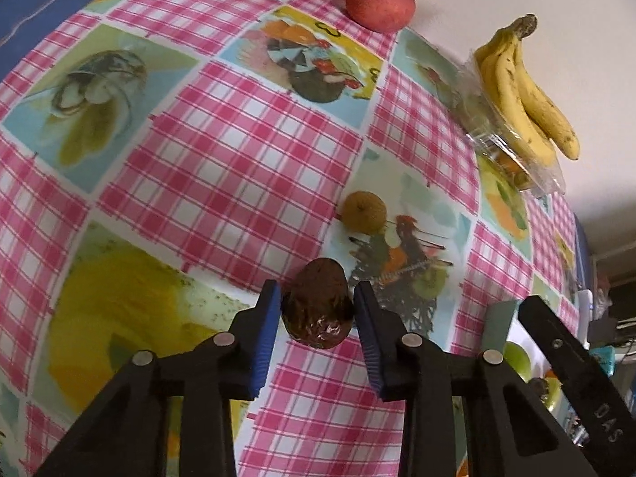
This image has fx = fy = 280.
1. If the image were rotated 180 degrees in its own plane, which side of the dark wrinkled fruit at (318, 309) would the green fruit at (514, 355) be on, left or right?
left
2. If you're looking at the green fruit at (514, 355) in the image and want to look at the dark wrinkled fruit at (318, 309) next, which way do you shift your gaze, left or right?
left
